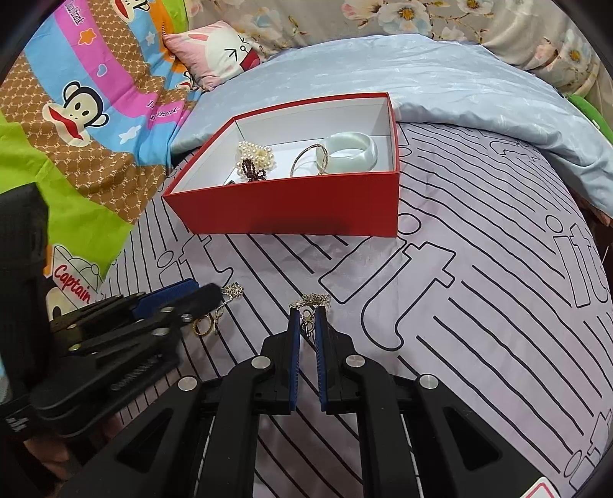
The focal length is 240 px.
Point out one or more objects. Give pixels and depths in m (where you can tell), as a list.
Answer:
- pale blue quilt (441, 77): 0.330 m
- lilac line-patterned sheet (479, 276): 0.150 m
- cartoon monkey blanket (81, 104)

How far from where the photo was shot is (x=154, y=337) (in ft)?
0.27

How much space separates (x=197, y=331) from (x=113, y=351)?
5.01 inches

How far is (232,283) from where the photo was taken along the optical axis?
0.684 ft

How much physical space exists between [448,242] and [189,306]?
7.79 inches

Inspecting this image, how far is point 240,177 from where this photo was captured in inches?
12.01

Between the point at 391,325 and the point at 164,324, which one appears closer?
the point at 164,324

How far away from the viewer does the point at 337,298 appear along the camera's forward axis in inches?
6.90

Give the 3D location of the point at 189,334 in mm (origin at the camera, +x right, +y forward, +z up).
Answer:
(-107, 190, -69)

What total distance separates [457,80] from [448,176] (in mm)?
338

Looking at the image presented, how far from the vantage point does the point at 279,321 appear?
0.582ft

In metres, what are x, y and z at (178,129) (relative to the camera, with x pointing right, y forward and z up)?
(-0.311, 0.450, 0.309)

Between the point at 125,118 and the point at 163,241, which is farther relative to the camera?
the point at 125,118

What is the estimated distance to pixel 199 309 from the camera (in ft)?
0.45

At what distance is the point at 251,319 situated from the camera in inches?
7.23

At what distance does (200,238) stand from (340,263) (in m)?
0.17

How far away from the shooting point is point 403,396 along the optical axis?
0.06 metres

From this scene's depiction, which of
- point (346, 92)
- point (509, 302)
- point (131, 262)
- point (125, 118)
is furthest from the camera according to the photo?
point (125, 118)
